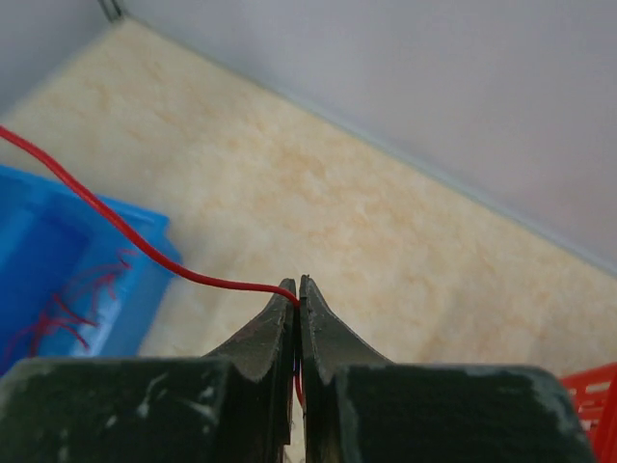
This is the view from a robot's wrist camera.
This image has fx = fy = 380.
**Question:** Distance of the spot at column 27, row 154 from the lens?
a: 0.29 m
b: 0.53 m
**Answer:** b

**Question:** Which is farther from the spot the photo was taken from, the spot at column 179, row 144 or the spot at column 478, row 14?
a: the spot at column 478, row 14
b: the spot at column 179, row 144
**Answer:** b

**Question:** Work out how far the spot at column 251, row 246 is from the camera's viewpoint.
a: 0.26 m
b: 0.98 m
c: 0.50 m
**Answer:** c

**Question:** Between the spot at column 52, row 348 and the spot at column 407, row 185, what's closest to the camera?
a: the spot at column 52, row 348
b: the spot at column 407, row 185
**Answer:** a

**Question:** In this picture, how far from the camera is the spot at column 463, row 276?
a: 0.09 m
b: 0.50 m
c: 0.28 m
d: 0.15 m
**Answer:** b

